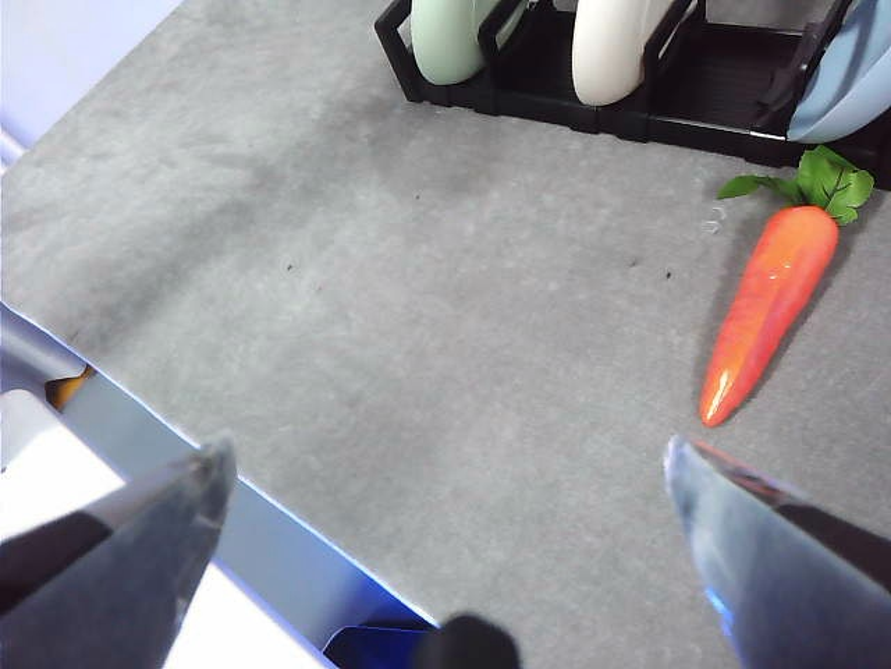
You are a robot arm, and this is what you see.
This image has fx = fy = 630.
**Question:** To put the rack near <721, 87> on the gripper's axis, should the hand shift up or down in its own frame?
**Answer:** Go up.

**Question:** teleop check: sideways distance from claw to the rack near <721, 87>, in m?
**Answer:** Estimate: 0.198 meters to the right.

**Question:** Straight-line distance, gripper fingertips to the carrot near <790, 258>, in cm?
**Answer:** Estimated at 29.4 centimeters.

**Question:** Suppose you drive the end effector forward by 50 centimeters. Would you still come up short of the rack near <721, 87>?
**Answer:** no

